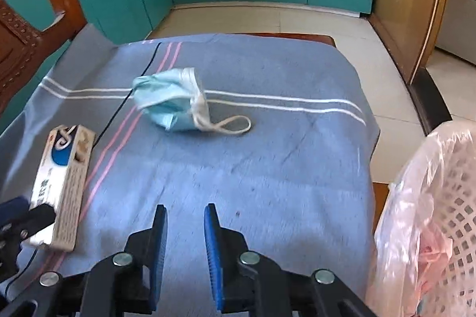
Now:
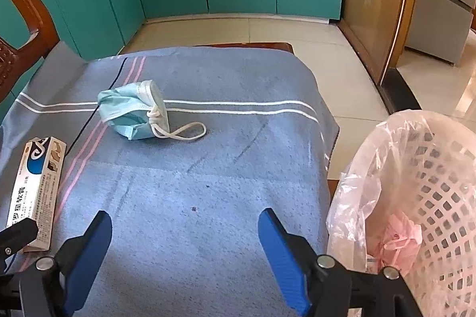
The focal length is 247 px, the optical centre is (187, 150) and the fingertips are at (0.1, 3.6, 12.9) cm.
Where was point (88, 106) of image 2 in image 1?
[119, 93]
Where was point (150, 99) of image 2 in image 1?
[194, 86]
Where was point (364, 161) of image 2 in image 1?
[418, 174]
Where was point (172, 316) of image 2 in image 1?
out of view
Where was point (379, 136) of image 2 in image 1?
[431, 148]
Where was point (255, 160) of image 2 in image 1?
[303, 163]
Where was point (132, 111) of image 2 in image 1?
[171, 98]
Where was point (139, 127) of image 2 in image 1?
[180, 117]
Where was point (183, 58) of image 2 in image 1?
[223, 45]
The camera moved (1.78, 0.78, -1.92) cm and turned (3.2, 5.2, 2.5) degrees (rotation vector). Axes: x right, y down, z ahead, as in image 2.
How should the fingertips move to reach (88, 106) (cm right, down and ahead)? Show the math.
Same point in image 1: (119, 93)
Lens distortion: small
Without the rotation = (119, 93) rotated by (-3.2, -5.2, -2.5) degrees = (93, 109)
Disparity in x = 93 − 88 = 5 px, too small to triangulate
Estimated depth ≈ 31.0 cm
Right of the camera ≈ -13.3 cm
Down from the camera ≈ -5.8 cm
Offset = (right, down, depth) − fingertips = (-13.3, -5.8, 31.0) − (0.1, 3.6, 12.9) = (-13.4, -9.4, 18.1) cm
Is that point where the fingertips would close? no
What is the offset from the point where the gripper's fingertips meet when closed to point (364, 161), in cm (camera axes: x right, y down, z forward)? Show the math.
Same point in image 1: (418, 174)
Lens distortion: too large to triangulate
Estimated depth ≈ 13.5 cm
Right of the camera ≈ 12.0 cm
Down from the camera ≈ 0.7 cm
Offset = (right, down, depth) − fingertips = (12.0, 0.7, 13.5) − (0.1, 3.6, 12.9) = (11.9, -2.9, 0.6) cm
Is that point where the fingertips would close? no
